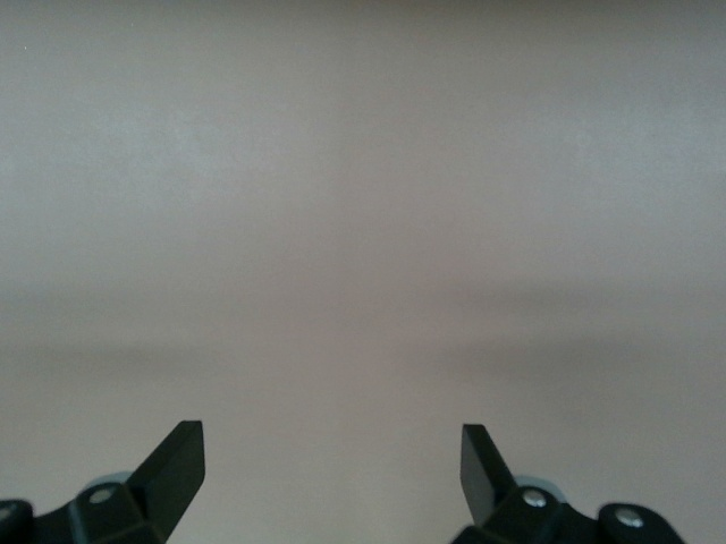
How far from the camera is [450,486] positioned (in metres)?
0.60

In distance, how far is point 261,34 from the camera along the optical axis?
0.52 meters

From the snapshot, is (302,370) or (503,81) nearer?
(503,81)

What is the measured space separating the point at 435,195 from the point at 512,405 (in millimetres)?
298

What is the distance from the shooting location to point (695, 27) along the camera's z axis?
514 millimetres

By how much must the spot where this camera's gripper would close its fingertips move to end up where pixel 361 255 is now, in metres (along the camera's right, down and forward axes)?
(0.005, -0.083, 0.393)

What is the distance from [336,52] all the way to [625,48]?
345 mm

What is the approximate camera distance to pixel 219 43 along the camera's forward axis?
52.1 cm

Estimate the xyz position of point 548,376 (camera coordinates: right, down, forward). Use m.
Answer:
(0.242, 0.137, 0.579)

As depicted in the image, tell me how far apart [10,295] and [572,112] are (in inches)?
29.54

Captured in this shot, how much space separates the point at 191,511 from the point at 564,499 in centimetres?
52.3

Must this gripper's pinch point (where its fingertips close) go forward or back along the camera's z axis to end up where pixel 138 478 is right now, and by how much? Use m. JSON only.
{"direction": "back", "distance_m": 0.049}

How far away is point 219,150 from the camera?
0.54m

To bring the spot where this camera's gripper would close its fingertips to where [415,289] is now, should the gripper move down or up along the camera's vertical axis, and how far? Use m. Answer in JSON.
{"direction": "up", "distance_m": 0.039}

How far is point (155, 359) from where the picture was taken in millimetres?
581

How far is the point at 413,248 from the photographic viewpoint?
55.5cm

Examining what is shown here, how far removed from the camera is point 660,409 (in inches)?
23.04

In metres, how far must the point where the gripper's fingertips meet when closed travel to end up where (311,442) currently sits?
0.47

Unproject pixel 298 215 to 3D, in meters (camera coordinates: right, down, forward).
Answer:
(-0.084, -0.072, 0.550)

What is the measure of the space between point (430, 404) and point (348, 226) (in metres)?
0.26

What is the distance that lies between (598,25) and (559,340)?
38.7cm

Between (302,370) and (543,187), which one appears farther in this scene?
(302,370)

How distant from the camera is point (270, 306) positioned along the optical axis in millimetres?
568

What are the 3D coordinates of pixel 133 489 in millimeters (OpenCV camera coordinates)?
(-61, 56, 113)

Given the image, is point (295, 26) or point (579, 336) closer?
point (295, 26)
